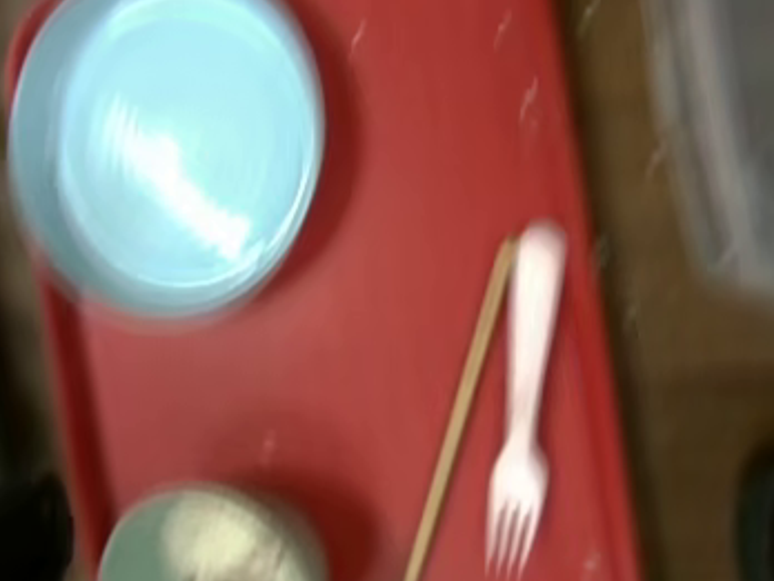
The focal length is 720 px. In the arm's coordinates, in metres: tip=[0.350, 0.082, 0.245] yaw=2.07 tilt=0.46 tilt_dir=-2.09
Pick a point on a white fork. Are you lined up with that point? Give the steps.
White fork: at (519, 473)
Going straight down, the gripper lands at: (551, 291)
Gap right in the picture ~ -0.013 m
Gap up in the picture ~ -0.087 m
Picture right, in the arm's axes = (cos(yaw), sin(yaw)) = (cos(2.07), sin(2.07)) = (-0.479, 0.878)
Picture up, in the arm's axes = (-sin(yaw), cos(yaw)) = (-0.878, -0.479)
Move = gap right * picture right + gap up * picture up = -0.013 * (-0.479, 0.878) + (-0.087) * (-0.878, -0.479) = (0.083, 0.030) m
Target = tip + move = (0.350, 0.082) + (0.083, 0.030) = (0.433, 0.112) m
Distance to move = sqrt(0.083**2 + 0.030**2) = 0.088 m
Lined up (within 0.02 m)? 0.088 >= 0.02, so no
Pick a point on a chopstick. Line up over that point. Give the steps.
Chopstick: at (494, 294)
Going straight down, the gripper lands at: (551, 291)
Gap right in the picture ~ -0.026 m
Gap up in the picture ~ -0.003 m
Picture right, in the arm's axes = (cos(yaw), sin(yaw)) = (cos(2.07), sin(2.07)) = (-0.479, 0.878)
Picture up, in the arm's axes = (-sin(yaw), cos(yaw)) = (-0.878, -0.479)
Move = gap right * picture right + gap up * picture up = -0.026 * (-0.479, 0.878) + (-0.003) * (-0.878, -0.479) = (0.015, -0.021) m
Target = tip + move = (0.350, 0.082) + (0.015, -0.021) = (0.365, 0.061) m
Distance to move = sqrt(0.015**2 + (-0.021)**2) = 0.026 m
Lined up to begin with (within 0.02 m)? 0.026 >= 0.02, so no
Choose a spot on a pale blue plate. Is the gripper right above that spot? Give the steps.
Pale blue plate: at (167, 110)
Going straight down, the gripper lands at: (551, 291)
Gap right in the picture ~ -0.204 m
Gap up in the picture ~ 0.090 m
Picture right, in the arm's axes = (cos(yaw), sin(yaw)) = (cos(2.07), sin(2.07)) = (-0.479, 0.878)
Picture up, in the arm's axes = (-sin(yaw), cos(yaw)) = (-0.878, -0.479)
Move = gap right * picture right + gap up * picture up = -0.204 * (-0.479, 0.878) + 0.090 * (-0.878, -0.479) = (0.019, -0.222) m
Target = tip + move = (0.350, 0.082) + (0.019, -0.222) = (0.369, -0.140) m
Distance to move = sqrt(0.019**2 + (-0.222)**2) = 0.223 m
Lined up (within 0.02 m)? 0.223 >= 0.02, so no
